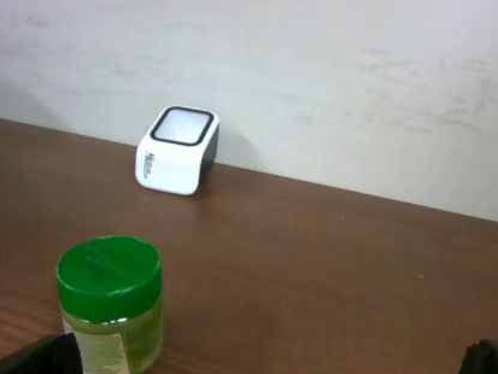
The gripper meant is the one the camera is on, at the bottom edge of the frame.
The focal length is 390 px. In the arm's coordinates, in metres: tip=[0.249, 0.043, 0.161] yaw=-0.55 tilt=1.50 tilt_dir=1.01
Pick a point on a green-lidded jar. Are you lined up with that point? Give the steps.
Green-lidded jar: at (109, 269)
Spot straight below the gripper: below the picture
Gap right in the picture ≈ -0.094 m
Gap up in the picture ≈ 0.140 m
Picture right, in the arm's axes = (cos(yaw), sin(yaw)) = (cos(-0.55), sin(-0.55)) = (0.853, -0.523)
Picture up, in the arm's axes = (-sin(yaw), cos(yaw)) = (0.523, 0.853)
Move = gap right * picture right + gap up * picture up = -0.094 * (0.853, -0.523) + 0.140 * (0.523, 0.853) = (-0.007, 0.169) m
Goal = tip + move = (0.249, 0.043) + (-0.007, 0.169) = (0.242, 0.212) m
Length of the move = sqrt((-0.007)^2 + 0.169^2) = 0.169 m
Lined up (within 0.02 m)? 0.169 >= 0.02, so no
